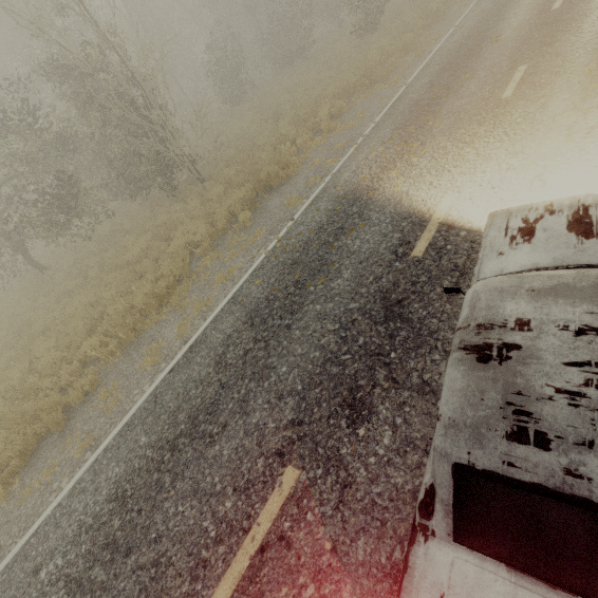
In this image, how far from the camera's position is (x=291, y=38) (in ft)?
81.6

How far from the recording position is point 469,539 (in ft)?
6.40

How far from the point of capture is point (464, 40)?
11.8 m

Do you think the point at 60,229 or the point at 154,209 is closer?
the point at 60,229

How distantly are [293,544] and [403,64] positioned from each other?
54.0 ft

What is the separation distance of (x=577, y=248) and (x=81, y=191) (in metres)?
15.8

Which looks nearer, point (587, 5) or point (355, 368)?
point (355, 368)

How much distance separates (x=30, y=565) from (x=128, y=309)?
5878 millimetres

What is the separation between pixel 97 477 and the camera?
198 inches

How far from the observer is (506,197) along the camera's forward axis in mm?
5297

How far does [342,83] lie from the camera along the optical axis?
47.0ft

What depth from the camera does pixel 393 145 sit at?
8521mm

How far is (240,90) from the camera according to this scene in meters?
26.6

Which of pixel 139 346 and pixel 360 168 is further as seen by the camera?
pixel 360 168

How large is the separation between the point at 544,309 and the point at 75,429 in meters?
7.88

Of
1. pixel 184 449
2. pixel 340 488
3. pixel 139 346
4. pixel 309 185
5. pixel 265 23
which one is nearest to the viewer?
pixel 340 488

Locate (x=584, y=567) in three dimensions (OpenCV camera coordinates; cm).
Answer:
(141, 134, 170)

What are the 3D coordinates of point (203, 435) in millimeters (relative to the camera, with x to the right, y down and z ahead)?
(-1344, 1917, 4599)

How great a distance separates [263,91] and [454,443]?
2848 cm

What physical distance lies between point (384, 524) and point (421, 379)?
59.0 inches

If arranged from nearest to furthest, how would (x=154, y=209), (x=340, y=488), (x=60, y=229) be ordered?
(x=340, y=488) → (x=60, y=229) → (x=154, y=209)

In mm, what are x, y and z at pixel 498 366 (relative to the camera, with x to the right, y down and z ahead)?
(1184, 405, 2063)

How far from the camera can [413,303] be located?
181 inches
